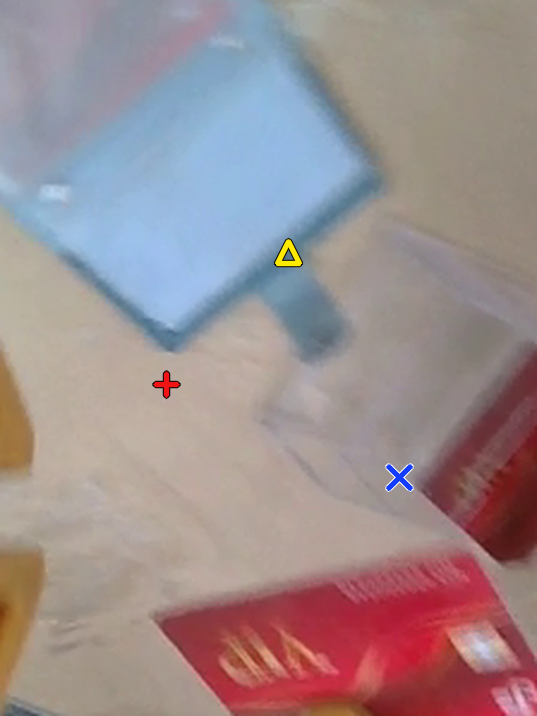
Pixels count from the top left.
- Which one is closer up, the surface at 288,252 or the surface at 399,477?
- the surface at 288,252
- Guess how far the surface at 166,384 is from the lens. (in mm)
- 385 mm
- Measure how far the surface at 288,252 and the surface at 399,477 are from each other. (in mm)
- 161 mm
